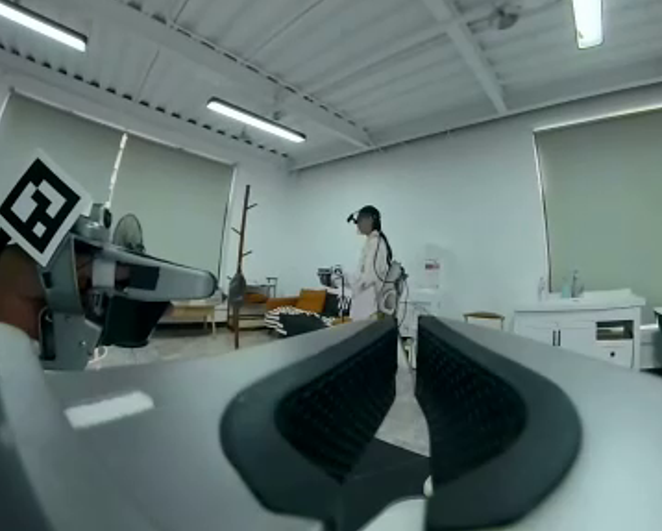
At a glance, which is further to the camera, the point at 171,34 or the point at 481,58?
the point at 171,34

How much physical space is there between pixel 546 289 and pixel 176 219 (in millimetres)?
4625

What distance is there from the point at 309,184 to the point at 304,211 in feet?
1.534

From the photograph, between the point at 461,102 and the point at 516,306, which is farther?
the point at 461,102

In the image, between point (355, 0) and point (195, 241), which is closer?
point (355, 0)

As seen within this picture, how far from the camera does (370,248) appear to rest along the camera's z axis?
205.6 centimetres

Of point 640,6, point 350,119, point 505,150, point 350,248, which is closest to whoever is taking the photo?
point 640,6

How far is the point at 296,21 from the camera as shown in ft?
5.227

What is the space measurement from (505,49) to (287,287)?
14.660 feet

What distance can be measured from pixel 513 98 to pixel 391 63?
1316 mm

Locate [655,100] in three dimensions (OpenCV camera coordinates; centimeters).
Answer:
(295.1, -131.8, 115.3)

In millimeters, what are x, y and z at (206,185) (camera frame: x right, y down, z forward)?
(-1919, -1100, 4138)

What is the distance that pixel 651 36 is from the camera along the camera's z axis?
0.740 metres

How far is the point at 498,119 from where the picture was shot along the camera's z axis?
2383mm

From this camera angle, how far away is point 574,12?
0.727 metres

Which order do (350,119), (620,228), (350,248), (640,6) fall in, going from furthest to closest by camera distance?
(350,248) → (350,119) → (620,228) → (640,6)

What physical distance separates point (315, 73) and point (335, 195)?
2.041 metres

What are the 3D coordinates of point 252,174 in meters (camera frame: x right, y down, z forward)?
(-1.304, -1.389, 4.419)

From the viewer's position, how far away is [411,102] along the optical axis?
100.18 inches

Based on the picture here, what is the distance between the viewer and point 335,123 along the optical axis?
9.862ft

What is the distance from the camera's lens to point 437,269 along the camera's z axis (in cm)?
276.5

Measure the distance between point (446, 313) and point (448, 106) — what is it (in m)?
2.290

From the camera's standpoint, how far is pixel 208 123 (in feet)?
11.678
